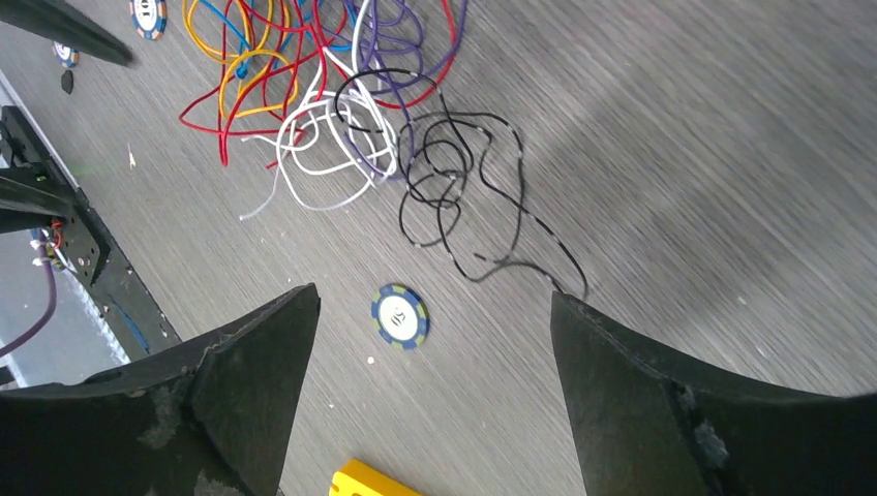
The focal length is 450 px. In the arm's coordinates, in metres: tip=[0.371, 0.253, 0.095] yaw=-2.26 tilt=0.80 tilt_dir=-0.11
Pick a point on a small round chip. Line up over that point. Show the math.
Small round chip: pixel (68, 62)
Going straight down, the gripper lands at: (515, 251)
Gap right in the image ≈ -0.411 m
Gap up in the image ≈ 0.119 m
Image right, in the arm's axes = (cos(yaw), sin(yaw)) = (cos(-2.26), sin(-2.26)) = (-0.636, -0.772)
Image up, in the arm's axes = (-sin(yaw), cos(yaw)) = (0.772, -0.636)
Move = gap right × image right + gap up × image up = -0.411 × (-0.636, -0.772) + 0.119 × (0.772, -0.636) = (0.353, 0.242) m
Goal = tip + move = (0.371, 0.253) + (0.353, 0.242) = (0.724, 0.495) m
Length of the move = √(0.353² + 0.242²) = 0.428 m
Lined up before moving (within 0.02 m)? 0.428 ≥ 0.02, so no
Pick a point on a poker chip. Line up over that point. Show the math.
Poker chip: pixel (400, 315)
Going straight down, the gripper lands at: (515, 251)
Gap right in the image ≈ -0.069 m
Gap up in the image ≈ -0.047 m
Image right, in the arm's axes = (cos(yaw), sin(yaw)) = (cos(-2.26), sin(-2.26)) = (-0.636, -0.772)
Image up, in the arm's axes = (-sin(yaw), cos(yaw)) = (0.772, -0.636)
Move = gap right × image right + gap up × image up = -0.069 × (-0.636, -0.772) + (-0.047) × (0.772, -0.636) = (0.008, 0.083) m
Goal = tip + move = (0.371, 0.253) + (0.008, 0.083) = (0.379, 0.336) m
Length of the move = √(0.008² + 0.083²) = 0.083 m
Lined up before moving (within 0.02 m)? 0.083 ≥ 0.02, so no
